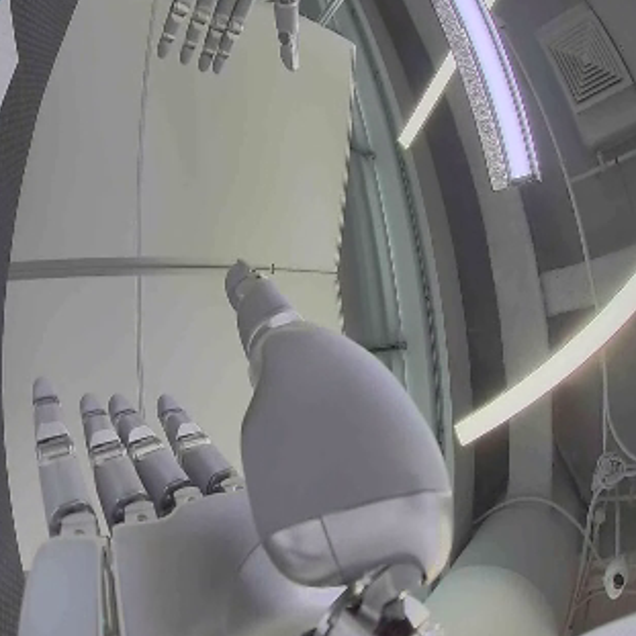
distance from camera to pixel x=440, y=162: 2.193 metres.
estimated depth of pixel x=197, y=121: 0.947 metres.
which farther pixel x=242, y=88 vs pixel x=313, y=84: Pixel x=313, y=84.
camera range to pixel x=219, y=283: 0.926 metres.
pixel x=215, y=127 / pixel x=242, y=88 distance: 0.206 metres.
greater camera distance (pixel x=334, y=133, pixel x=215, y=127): Pixel x=334, y=133.
